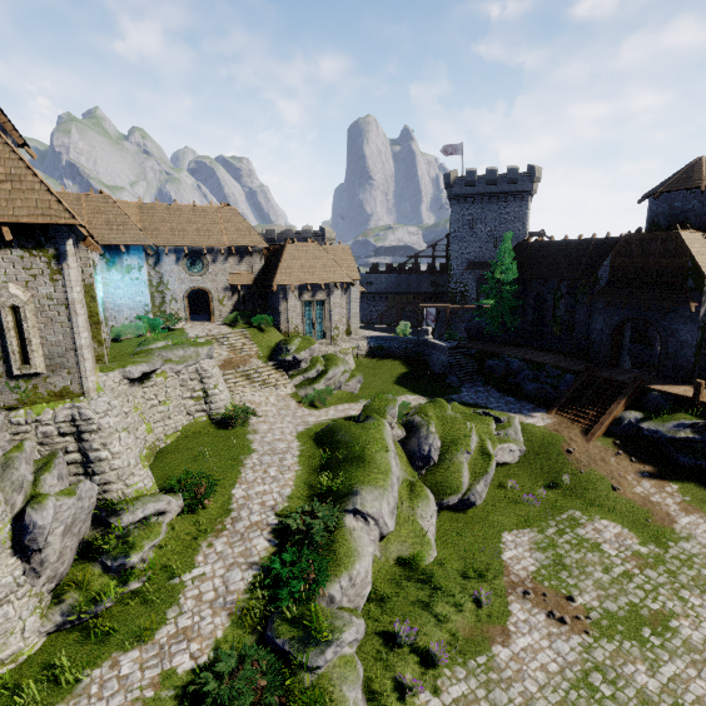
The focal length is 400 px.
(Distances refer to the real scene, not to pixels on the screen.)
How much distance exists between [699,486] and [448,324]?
3740 centimetres

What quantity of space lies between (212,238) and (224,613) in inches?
1056

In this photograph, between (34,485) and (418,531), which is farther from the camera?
(418,531)

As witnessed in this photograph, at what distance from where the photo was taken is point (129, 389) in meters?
18.2

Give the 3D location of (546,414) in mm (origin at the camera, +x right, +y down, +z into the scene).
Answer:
(12190, 3875, 24891)

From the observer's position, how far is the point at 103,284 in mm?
26195

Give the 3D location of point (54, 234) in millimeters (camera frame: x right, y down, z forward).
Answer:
(-9218, -3674, 12635)

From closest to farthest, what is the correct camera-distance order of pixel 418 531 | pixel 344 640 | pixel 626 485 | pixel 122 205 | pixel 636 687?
pixel 344 640, pixel 636 687, pixel 418 531, pixel 626 485, pixel 122 205

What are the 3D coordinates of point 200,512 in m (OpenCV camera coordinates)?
(-5.61, 5.89, 15.12)

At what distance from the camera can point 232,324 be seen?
1267 inches

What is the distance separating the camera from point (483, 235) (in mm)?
52246

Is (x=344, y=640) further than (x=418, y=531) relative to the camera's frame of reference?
No

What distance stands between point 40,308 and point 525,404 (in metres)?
25.9

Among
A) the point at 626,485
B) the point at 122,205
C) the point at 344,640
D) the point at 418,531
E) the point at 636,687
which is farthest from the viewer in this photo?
the point at 122,205

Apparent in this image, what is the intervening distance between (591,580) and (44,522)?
1764cm

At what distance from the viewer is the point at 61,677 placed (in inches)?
379

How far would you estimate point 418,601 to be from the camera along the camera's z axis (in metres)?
13.5

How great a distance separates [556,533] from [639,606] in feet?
12.7

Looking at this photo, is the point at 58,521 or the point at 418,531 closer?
the point at 58,521

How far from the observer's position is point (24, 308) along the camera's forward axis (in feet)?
41.1

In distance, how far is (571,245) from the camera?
108 ft

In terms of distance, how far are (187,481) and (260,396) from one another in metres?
9.77

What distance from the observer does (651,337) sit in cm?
3220
